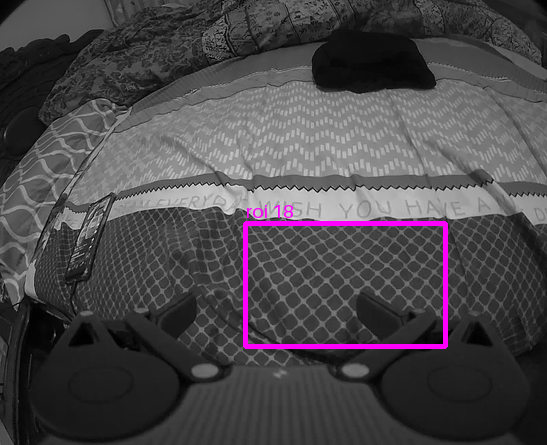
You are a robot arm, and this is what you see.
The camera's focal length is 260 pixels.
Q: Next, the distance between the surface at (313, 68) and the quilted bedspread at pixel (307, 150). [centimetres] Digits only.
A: 22.5
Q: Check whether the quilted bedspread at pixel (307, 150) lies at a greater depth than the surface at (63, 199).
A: no
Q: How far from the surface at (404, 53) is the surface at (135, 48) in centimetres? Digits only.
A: 90.7
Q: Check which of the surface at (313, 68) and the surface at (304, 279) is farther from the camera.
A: surface at (313, 68)
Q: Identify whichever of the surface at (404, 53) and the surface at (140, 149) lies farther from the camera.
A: surface at (140, 149)
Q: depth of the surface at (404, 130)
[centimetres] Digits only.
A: 29.0
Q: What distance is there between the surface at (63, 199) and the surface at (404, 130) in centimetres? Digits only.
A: 69.2
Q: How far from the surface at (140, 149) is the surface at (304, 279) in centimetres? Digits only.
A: 41.8
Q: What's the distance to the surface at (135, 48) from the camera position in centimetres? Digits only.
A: 64.2
